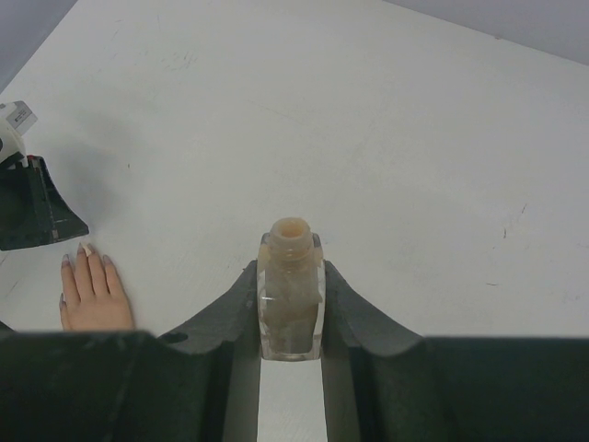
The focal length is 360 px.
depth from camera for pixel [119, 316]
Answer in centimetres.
44.2 centimeters
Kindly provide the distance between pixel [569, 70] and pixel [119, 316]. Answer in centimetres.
69.1 centimeters
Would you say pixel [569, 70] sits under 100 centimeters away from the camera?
yep
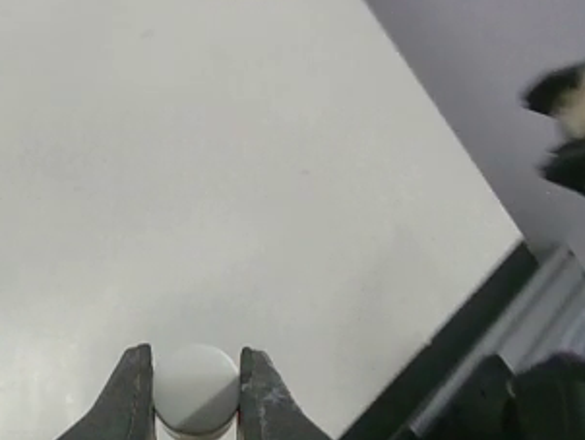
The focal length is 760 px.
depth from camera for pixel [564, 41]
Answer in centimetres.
77.0 centimeters
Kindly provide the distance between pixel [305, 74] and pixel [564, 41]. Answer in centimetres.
26.3 centimeters
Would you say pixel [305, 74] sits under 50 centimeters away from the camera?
nope
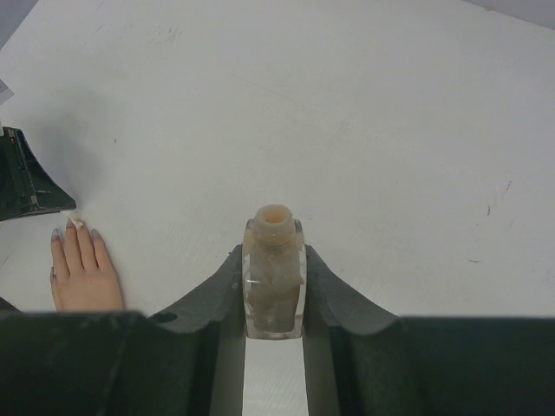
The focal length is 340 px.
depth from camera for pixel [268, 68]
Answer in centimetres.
50.8 centimeters
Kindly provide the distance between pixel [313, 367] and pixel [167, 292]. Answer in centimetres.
39.9 centimeters
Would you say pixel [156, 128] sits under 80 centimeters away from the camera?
yep
